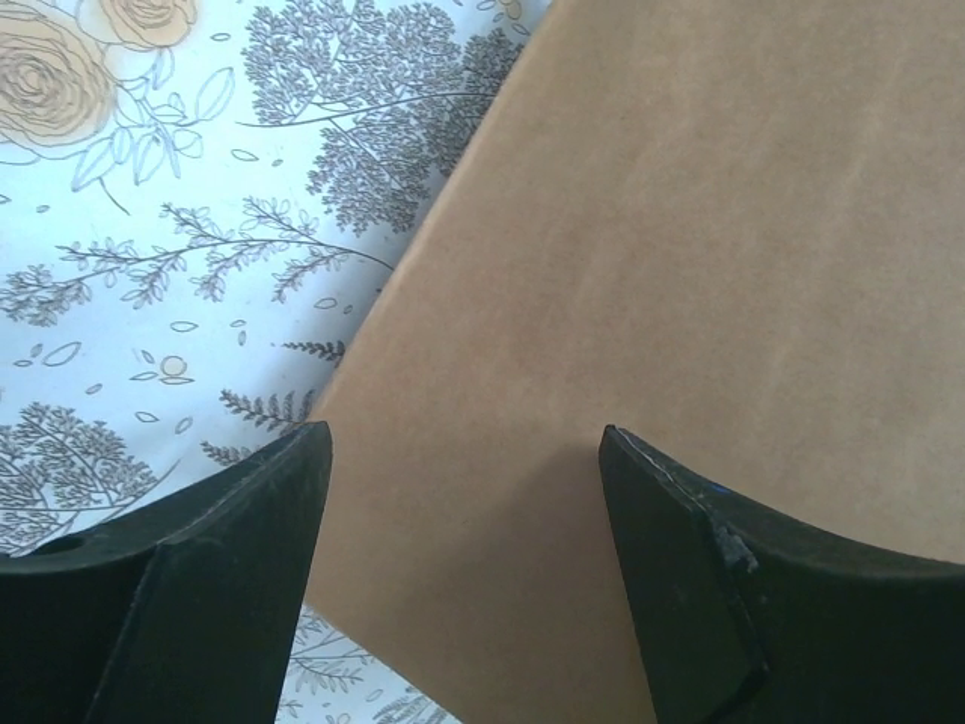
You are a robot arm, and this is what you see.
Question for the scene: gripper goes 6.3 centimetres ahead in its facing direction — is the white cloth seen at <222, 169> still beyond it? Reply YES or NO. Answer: YES.
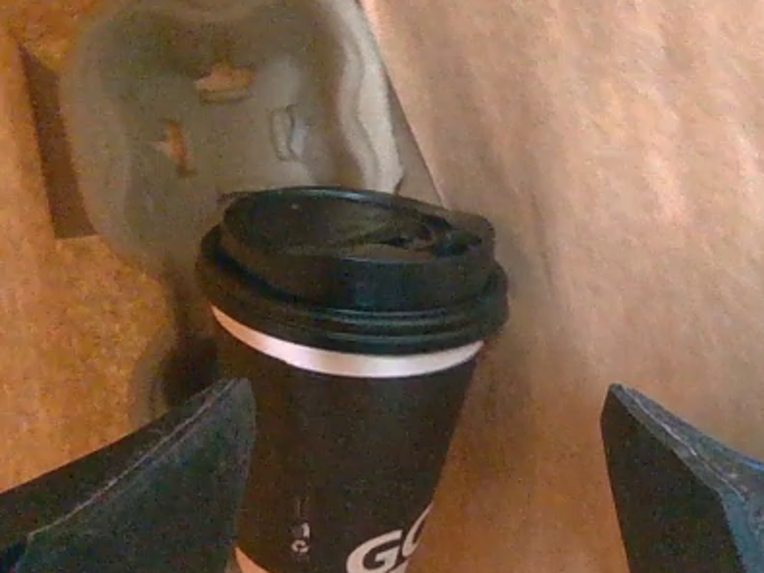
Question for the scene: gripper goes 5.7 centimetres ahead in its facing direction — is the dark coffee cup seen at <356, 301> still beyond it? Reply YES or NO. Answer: NO.
